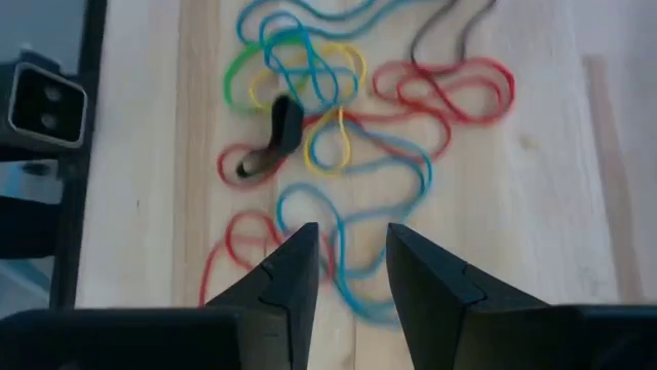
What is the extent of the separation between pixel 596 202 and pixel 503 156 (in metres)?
0.051

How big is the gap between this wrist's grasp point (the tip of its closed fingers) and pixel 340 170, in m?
0.095

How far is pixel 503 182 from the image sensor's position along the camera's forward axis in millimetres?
183

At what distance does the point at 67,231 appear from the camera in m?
0.229

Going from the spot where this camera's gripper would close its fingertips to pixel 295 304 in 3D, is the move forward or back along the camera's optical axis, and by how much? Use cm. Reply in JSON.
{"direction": "back", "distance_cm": 4.7}

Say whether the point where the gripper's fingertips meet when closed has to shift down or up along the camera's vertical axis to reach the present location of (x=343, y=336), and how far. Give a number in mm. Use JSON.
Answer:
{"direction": "down", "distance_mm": 66}

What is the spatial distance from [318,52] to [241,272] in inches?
5.74

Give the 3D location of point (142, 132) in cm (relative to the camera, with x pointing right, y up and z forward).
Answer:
(-12.8, 3.6, 23.2)

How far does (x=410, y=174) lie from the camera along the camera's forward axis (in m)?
0.193

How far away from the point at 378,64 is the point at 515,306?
0.580ft

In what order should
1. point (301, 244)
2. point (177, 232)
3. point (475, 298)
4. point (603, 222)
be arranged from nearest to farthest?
point (475, 298) < point (301, 244) < point (603, 222) < point (177, 232)

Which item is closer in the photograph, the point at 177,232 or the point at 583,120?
the point at 583,120

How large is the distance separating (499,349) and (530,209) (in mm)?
152

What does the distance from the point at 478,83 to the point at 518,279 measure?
0.110 meters

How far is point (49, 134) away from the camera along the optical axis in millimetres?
207

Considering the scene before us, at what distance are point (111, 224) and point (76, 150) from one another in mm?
56

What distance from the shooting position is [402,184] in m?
0.193

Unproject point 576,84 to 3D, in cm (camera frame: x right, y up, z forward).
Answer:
(13.9, 5.5, 18.4)

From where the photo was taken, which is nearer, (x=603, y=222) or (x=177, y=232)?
(x=603, y=222)

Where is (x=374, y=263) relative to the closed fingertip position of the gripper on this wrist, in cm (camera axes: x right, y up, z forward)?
(1.6, -2.6, 7.9)

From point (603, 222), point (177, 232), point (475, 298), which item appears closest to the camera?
point (475, 298)

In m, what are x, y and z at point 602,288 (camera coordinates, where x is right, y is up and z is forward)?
(0.138, -0.052, 0.166)

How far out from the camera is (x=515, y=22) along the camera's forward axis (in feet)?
0.644

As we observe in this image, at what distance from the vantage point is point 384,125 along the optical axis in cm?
20.1

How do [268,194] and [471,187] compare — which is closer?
[471,187]

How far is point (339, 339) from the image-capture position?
185 mm

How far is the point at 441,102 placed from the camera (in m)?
0.196
